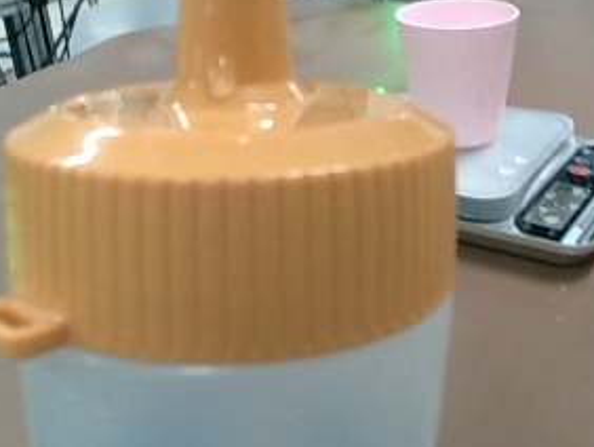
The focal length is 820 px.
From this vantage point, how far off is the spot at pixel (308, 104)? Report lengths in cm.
9.7 cm.
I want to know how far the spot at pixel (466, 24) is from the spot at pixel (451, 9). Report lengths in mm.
16 mm.
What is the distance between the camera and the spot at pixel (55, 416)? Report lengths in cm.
9.5 cm.
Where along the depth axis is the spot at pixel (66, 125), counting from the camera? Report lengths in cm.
9.4 cm.
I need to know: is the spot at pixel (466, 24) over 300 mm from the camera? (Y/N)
Y.
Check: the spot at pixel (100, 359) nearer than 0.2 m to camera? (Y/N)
Y.
